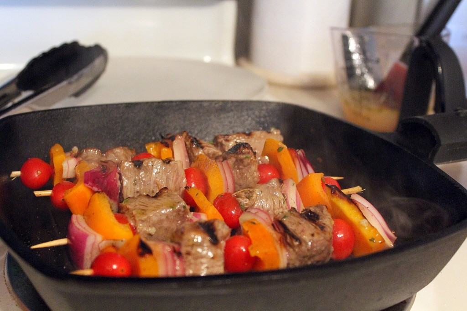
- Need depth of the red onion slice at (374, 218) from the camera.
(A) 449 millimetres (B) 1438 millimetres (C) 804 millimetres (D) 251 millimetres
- A
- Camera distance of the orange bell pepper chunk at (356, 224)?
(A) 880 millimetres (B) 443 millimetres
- B
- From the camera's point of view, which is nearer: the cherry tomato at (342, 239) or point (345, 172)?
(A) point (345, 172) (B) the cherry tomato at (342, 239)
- B
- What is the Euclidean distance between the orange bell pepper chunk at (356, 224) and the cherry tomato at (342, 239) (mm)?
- 14 millimetres
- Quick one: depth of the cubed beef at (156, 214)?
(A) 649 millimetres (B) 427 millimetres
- B
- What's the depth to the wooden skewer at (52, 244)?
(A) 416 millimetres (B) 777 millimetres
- A
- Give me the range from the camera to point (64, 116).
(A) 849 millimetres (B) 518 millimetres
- B
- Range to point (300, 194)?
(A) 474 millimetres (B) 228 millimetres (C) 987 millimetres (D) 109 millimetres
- A
